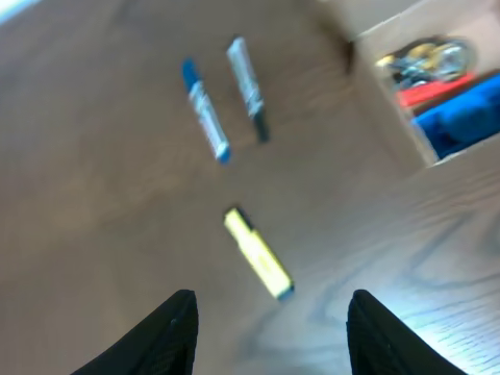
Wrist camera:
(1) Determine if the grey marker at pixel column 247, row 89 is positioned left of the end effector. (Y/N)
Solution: Y
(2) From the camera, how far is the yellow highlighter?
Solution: 39.4 centimetres
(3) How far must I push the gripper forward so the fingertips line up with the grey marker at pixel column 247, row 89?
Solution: 36.8 centimetres
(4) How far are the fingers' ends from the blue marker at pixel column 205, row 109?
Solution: 36.9 centimetres
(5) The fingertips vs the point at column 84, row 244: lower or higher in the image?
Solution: Lower
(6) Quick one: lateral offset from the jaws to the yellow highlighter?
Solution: Left 1.3 centimetres
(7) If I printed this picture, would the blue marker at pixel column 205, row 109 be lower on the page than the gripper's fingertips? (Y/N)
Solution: N
